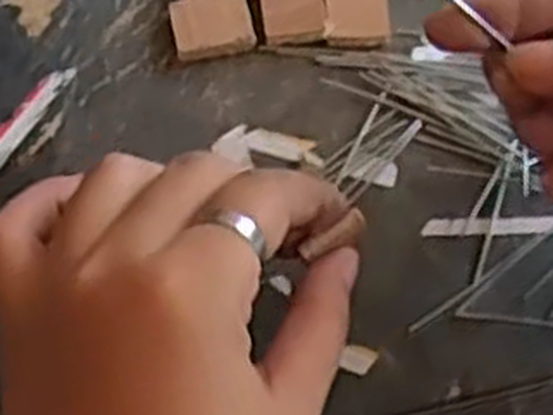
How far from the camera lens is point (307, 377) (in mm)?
273

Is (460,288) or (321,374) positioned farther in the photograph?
(460,288)

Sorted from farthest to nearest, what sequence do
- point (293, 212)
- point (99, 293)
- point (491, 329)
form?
point (491, 329) → point (293, 212) → point (99, 293)

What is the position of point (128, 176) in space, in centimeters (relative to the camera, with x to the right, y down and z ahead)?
(-3.7, -0.8, 28.2)

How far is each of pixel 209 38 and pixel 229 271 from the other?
12.7 cm

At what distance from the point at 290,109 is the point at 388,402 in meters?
0.096

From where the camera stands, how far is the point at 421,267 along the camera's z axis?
0.332 m

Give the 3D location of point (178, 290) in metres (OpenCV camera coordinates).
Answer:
(-0.021, 0.018, 0.239)

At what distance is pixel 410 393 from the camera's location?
318 millimetres

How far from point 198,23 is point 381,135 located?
0.222 ft

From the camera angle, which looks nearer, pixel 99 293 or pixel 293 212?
pixel 99 293

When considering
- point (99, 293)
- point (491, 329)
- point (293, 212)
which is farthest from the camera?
point (491, 329)

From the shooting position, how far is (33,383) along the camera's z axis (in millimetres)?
264

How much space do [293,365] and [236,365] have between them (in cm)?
3.0

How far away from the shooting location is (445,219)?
1.111 ft

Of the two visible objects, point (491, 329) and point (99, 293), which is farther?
point (491, 329)

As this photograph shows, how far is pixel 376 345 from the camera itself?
0.323 m

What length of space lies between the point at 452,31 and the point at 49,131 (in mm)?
138

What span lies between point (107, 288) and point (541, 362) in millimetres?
141

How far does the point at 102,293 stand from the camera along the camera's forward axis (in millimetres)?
242

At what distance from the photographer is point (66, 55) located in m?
0.359

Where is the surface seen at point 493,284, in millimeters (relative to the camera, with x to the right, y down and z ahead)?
(64, 23, 328)

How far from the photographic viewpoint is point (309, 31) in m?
0.356
